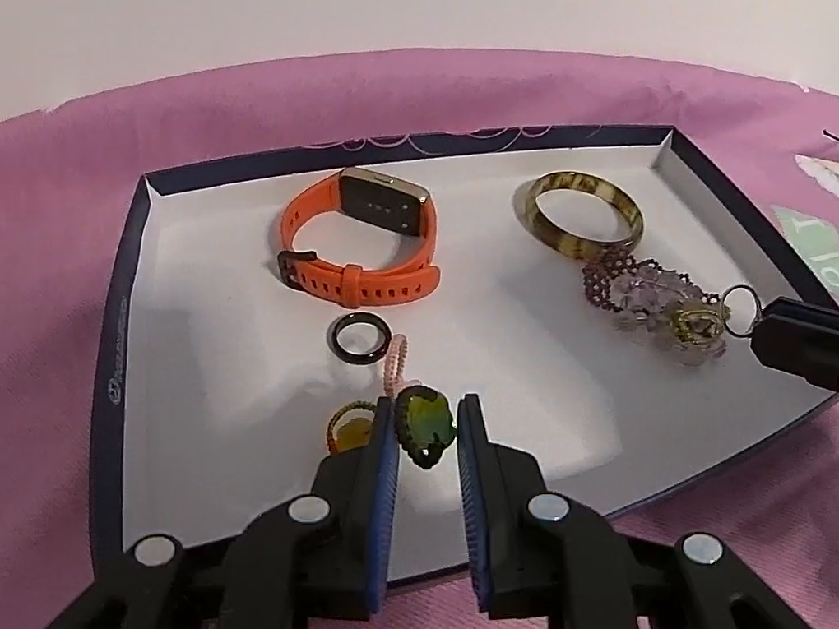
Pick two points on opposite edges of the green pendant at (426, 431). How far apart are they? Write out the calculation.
Real size ≈ 2.2 cm
Endpoints: (419, 385), (432, 468)
Size in pixels = √((432 − 419)² + (468 − 385)²) = 84 px
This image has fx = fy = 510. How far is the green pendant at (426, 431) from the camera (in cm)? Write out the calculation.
Distance = focal length × real size / size in pixels = 510 × 2.2 / 84 = 13.4 cm
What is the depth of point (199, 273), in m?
0.21
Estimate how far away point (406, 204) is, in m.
0.22
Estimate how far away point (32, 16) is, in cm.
20.1
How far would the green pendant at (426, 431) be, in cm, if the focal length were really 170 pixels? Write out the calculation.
Distance = focal length × real size / size in pixels = 170 × 2.2 / 84 = 4.5 cm
